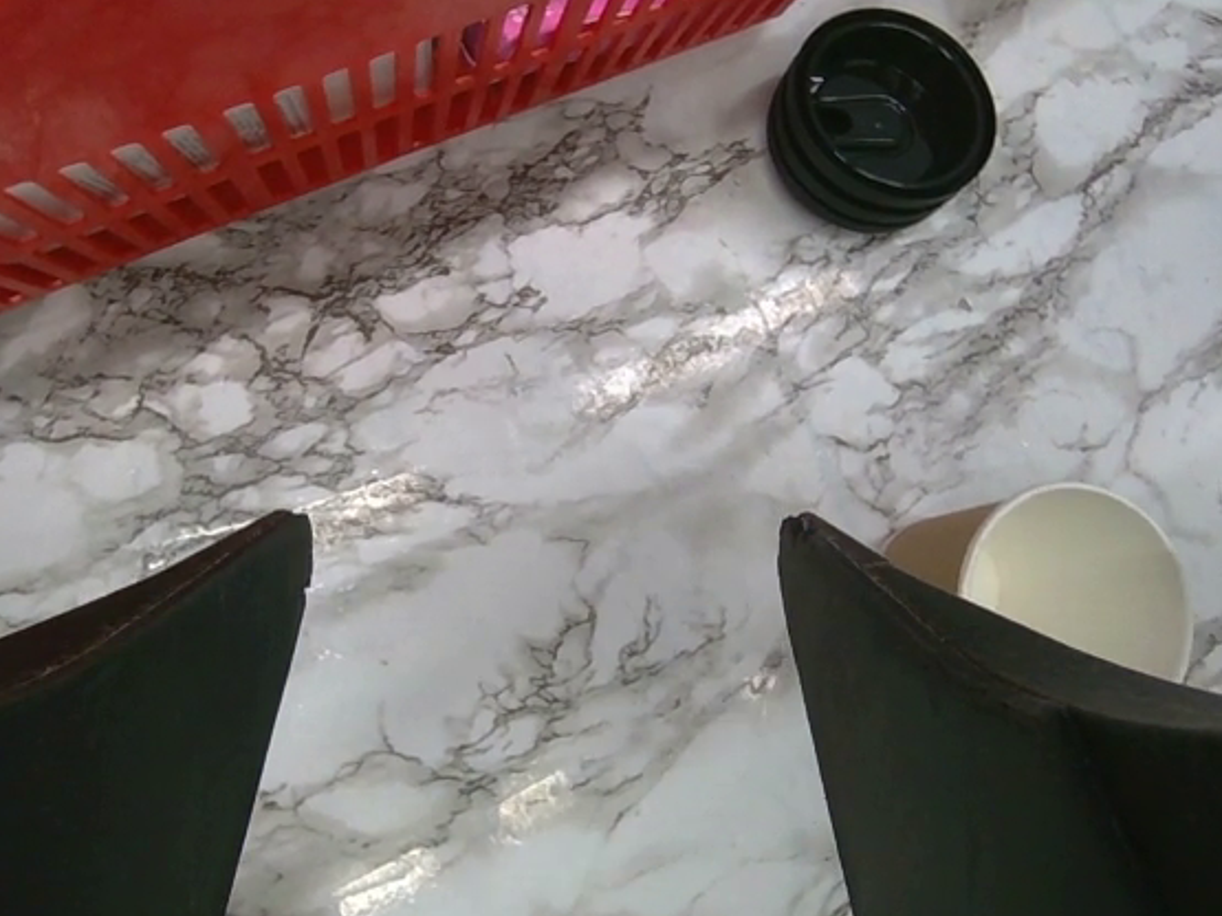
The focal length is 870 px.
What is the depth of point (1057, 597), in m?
0.35
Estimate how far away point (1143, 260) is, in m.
0.42
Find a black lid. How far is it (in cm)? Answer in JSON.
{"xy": [884, 124], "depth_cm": 36.8}
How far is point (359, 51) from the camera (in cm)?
24.5
